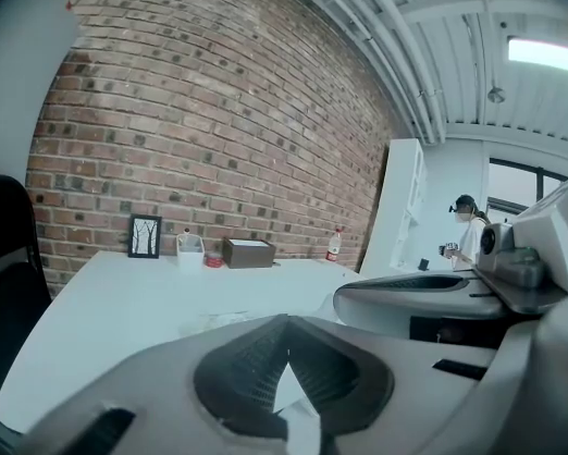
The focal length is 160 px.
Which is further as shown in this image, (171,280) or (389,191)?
(389,191)

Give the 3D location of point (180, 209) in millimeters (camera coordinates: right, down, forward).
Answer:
(-392, -71, 563)

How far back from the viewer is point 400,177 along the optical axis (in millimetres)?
1237

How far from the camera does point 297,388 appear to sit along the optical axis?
0.202 meters

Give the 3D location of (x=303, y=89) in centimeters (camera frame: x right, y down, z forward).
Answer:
(10.0, -74.6, 74.2)

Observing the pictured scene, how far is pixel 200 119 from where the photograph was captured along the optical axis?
526 mm

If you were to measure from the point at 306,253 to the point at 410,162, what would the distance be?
1.217 m

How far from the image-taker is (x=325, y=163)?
3.130 feet

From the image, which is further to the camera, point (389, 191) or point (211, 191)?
point (389, 191)

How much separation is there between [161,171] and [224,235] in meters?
0.355

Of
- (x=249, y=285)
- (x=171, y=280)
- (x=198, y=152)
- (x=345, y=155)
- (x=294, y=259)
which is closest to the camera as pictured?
(x=171, y=280)

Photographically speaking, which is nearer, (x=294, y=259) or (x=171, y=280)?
(x=171, y=280)

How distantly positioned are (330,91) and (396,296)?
3.949 ft

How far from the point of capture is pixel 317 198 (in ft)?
3.190

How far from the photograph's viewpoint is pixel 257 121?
65.6 cm

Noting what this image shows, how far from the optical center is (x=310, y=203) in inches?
37.26

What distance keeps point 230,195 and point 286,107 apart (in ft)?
1.711

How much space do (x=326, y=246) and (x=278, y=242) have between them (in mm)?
430

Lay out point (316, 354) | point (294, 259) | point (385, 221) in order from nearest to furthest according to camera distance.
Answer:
point (316, 354)
point (294, 259)
point (385, 221)

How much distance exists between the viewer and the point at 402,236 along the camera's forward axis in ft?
4.256

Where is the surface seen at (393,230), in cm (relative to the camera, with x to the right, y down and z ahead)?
(93.4, 1.6, 125.0)

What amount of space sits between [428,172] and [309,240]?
2.443m

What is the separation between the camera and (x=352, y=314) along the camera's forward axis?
0.320 ft
